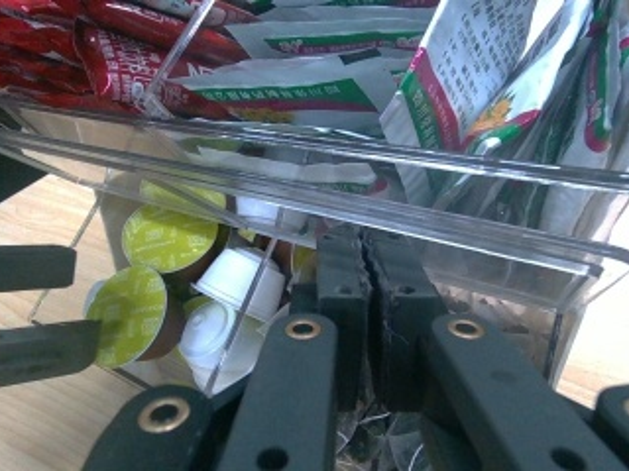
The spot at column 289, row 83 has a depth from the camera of 0.126 m.
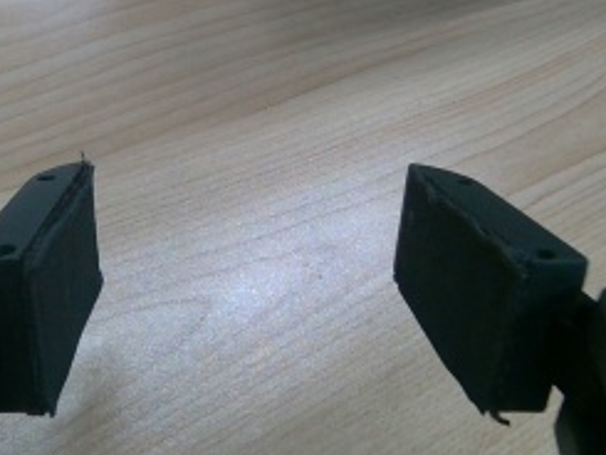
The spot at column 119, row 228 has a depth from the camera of 0.142 m.
